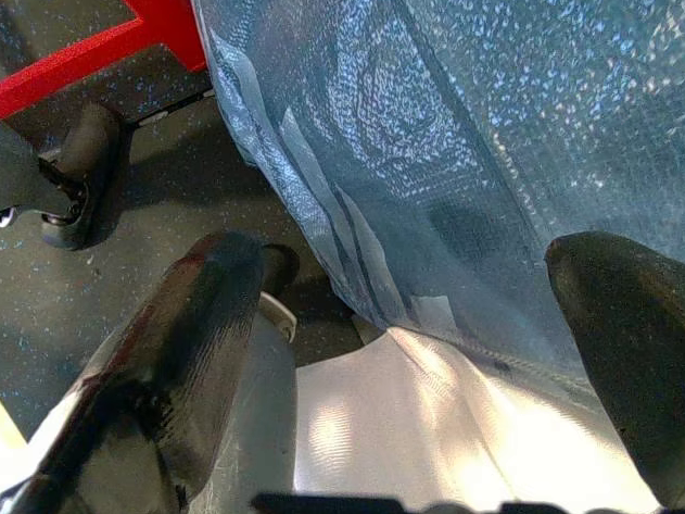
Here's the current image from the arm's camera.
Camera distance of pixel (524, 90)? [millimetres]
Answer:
Roughly 113 millimetres.
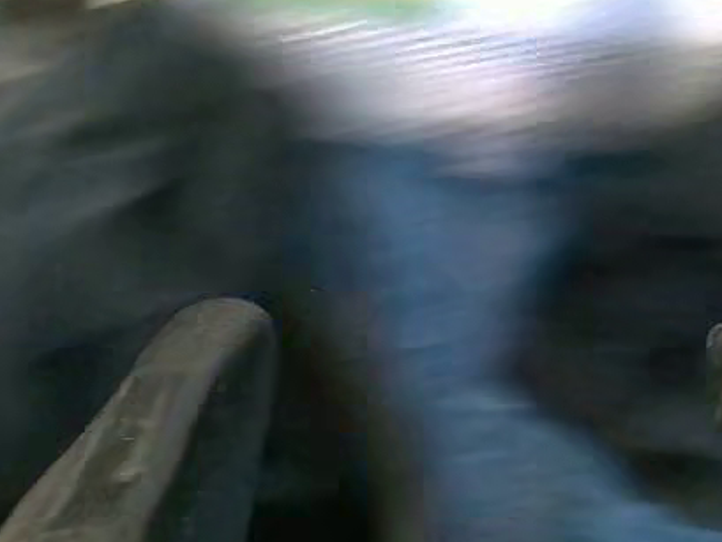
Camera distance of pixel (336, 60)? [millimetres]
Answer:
Roughly 305 millimetres.
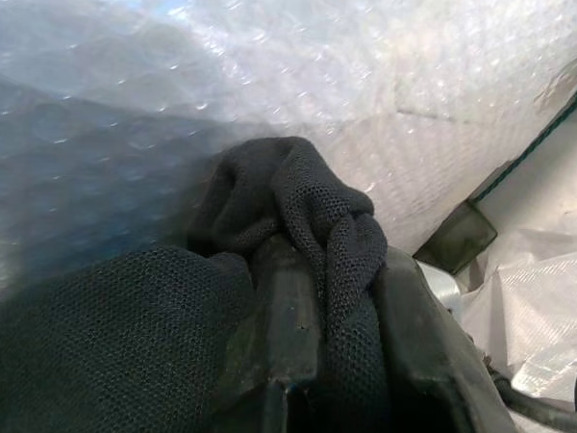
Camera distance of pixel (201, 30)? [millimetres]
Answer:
Roughly 80 millimetres.
